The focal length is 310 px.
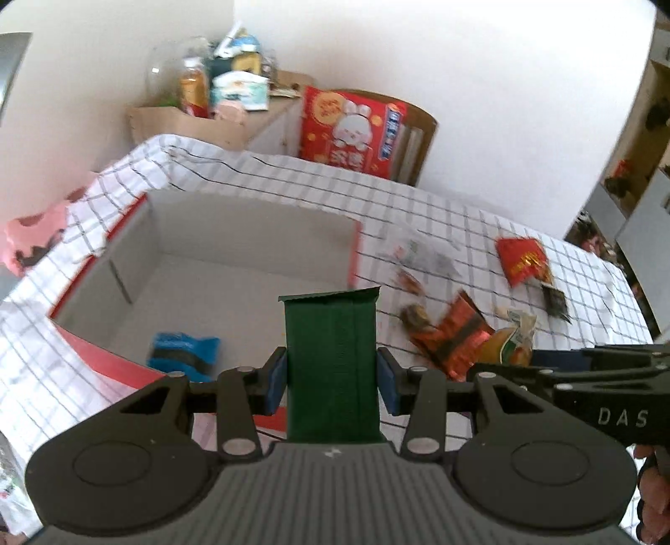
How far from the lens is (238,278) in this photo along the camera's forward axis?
394 millimetres

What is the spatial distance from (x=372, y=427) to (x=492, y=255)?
46.6 cm

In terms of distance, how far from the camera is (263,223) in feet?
1.17

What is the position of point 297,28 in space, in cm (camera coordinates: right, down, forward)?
(-12.2, -89.8, 85.2)

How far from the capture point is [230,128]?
597 millimetres

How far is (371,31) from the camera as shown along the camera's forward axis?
0.82 m

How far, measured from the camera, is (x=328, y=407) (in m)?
0.13

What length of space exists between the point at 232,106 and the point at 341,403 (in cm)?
71.8

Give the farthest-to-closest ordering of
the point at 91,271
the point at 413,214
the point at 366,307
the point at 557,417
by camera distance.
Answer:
the point at 413,214
the point at 91,271
the point at 366,307
the point at 557,417

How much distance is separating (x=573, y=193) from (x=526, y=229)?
834 mm

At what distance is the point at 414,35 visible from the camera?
799 millimetres

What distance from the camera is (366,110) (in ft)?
3.08

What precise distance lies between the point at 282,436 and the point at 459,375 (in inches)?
7.99

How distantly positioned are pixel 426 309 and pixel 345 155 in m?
0.77

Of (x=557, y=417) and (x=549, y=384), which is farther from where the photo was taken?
(x=549, y=384)

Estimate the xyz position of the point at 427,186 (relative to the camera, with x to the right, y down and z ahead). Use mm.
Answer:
(393, -384, 1215)

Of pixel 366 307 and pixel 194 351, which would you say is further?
pixel 194 351

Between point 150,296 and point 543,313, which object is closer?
point 150,296

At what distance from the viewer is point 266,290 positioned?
1.269 ft

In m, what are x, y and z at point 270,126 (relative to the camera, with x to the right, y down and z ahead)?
(-0.158, -0.393, 0.731)

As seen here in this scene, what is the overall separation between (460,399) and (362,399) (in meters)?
0.05

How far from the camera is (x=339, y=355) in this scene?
0.457 feet

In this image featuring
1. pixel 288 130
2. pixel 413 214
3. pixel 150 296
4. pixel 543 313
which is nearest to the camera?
pixel 150 296
